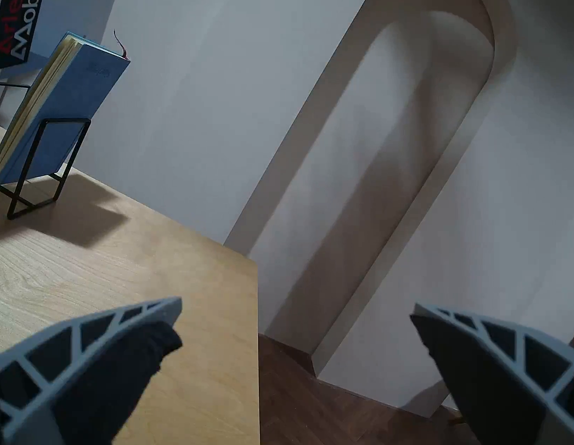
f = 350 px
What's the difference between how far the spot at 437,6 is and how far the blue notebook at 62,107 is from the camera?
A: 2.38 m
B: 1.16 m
B
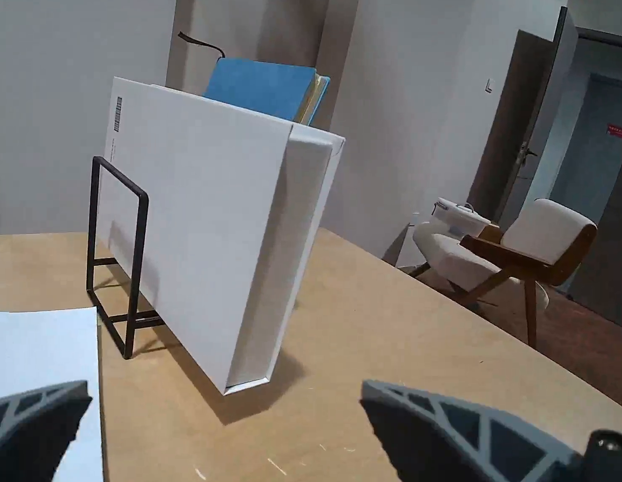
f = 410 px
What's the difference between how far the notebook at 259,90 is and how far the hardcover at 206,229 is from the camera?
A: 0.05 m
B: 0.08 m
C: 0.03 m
B
